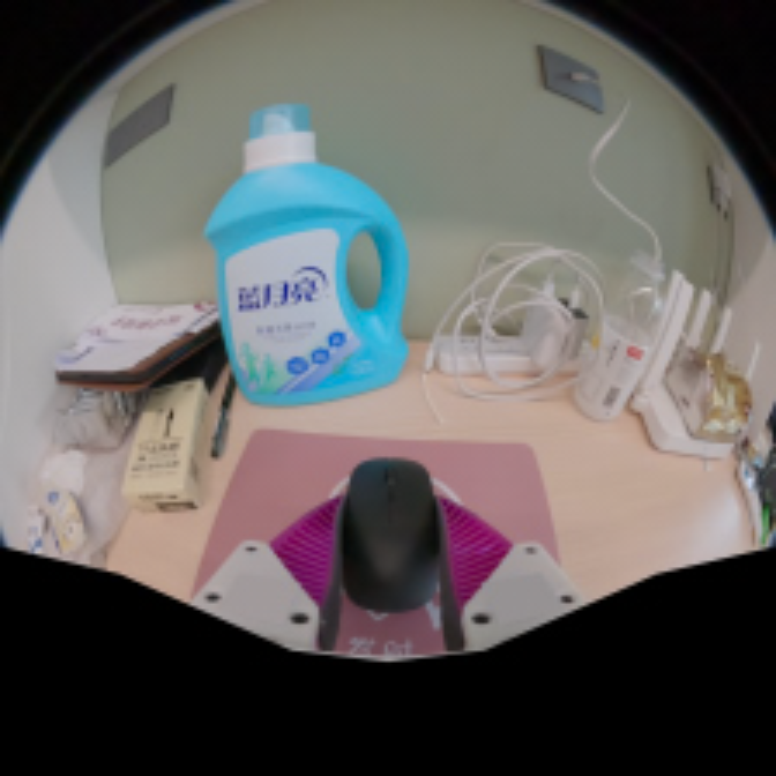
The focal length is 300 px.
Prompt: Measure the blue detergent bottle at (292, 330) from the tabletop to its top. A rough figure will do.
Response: 24 centimetres.

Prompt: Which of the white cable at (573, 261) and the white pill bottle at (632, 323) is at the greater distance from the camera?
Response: The white cable.

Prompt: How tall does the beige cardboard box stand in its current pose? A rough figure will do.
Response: 3 centimetres.

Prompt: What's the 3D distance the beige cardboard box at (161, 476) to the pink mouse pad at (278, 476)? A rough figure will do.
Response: 10 centimetres.

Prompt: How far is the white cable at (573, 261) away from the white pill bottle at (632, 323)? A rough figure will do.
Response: 13 centimetres.

